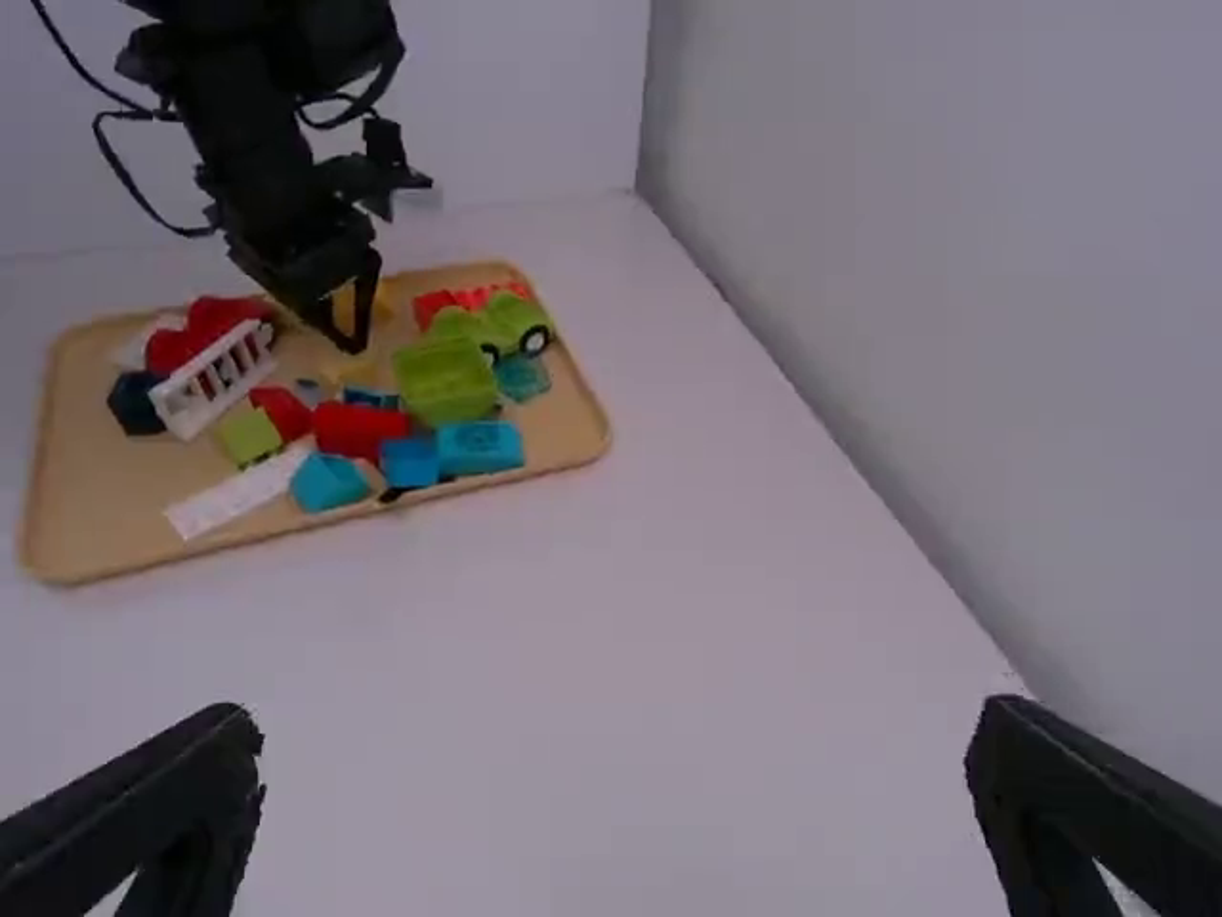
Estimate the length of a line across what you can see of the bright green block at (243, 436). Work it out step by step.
Actual span: about 3.5 cm
Edges: (222, 447), (271, 422)
Apparent span = sqrt((271 - 222)^2 + (447 - 422)^2) = 55 px
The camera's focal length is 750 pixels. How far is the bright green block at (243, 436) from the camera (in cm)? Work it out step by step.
Depth = focal length * actual span / apparent span = 750 * 3.5 / 55 = 47.7 cm
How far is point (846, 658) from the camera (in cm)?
44.7
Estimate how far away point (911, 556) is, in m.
0.507
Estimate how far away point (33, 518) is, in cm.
46.3
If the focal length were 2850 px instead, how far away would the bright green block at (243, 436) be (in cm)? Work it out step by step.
Depth = focal length * actual span / apparent span = 2850 * 3.5 / 55 = 181.4 cm
